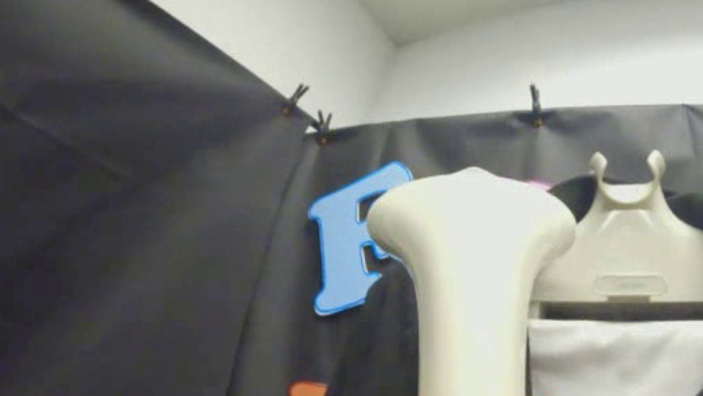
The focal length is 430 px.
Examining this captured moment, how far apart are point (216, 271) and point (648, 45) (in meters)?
1.457

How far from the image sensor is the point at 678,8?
1.104 metres

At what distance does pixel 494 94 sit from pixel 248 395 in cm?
132.1

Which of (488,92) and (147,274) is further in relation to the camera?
(488,92)

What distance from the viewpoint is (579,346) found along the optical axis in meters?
0.204

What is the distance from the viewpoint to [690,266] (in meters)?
0.208

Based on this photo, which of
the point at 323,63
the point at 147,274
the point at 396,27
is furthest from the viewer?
the point at 396,27

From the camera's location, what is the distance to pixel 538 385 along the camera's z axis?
20.6cm

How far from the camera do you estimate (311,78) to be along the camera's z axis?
1.676 m

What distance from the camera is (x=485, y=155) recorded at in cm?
89.9

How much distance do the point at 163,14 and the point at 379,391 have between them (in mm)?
972

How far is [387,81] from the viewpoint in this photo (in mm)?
2030

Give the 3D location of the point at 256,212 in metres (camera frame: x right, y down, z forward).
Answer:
(-0.217, 0.033, 0.964)

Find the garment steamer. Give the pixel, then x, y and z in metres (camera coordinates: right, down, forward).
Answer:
[472,385], at (0.030, 0.059, 0.105)

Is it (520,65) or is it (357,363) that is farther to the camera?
(520,65)

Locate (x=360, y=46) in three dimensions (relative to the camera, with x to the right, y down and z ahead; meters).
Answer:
(0.001, -0.825, 1.967)

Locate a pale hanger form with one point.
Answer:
(629, 251)

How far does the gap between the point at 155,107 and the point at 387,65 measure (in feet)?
4.988

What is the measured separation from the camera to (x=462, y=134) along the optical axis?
0.964 metres
